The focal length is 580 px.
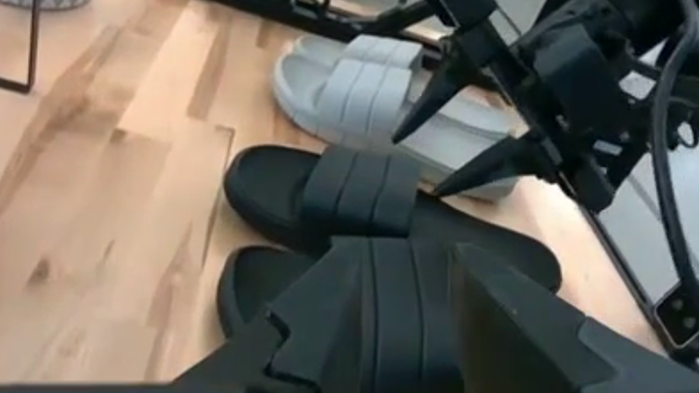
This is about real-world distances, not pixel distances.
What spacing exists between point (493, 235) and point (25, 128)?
1.017ft

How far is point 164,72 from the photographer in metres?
0.433

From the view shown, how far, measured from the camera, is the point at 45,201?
300 millimetres

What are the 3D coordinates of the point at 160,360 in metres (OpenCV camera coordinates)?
(-0.084, 0.073, 0.261)

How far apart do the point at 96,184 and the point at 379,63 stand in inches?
11.70

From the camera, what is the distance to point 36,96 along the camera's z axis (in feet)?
1.160

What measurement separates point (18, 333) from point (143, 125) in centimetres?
16.1

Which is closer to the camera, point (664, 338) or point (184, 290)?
point (184, 290)

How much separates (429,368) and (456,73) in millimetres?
179

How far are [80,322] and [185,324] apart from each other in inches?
1.80

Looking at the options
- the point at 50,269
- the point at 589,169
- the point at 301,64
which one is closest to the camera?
the point at 50,269

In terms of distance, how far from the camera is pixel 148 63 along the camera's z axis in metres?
0.433

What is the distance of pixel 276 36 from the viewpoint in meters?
0.593

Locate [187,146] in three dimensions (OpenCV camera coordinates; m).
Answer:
(-0.104, -0.032, 0.370)

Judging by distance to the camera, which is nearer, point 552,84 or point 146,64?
point 552,84

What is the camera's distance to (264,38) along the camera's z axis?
0.571 meters

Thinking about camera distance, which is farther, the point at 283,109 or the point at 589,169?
the point at 283,109

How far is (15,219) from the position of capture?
0.938ft

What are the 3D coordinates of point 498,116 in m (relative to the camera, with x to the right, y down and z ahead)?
(0.153, -0.083, 0.586)

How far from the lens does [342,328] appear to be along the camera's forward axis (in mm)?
74

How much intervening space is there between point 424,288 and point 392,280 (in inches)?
0.69

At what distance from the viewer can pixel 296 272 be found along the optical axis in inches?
12.75

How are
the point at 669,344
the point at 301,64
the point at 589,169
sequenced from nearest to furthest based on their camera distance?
the point at 589,169, the point at 669,344, the point at 301,64
